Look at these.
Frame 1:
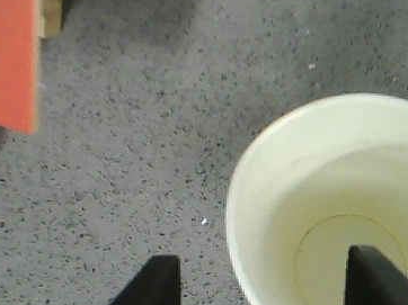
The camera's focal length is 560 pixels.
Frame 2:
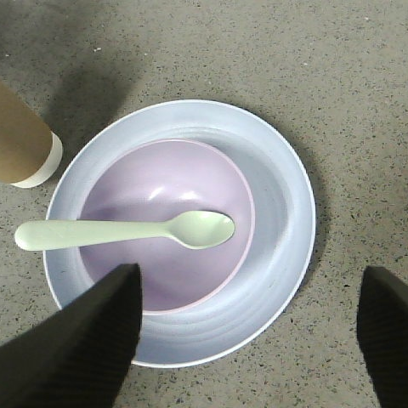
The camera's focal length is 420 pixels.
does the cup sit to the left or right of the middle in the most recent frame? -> Left
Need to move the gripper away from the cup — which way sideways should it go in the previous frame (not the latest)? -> Left
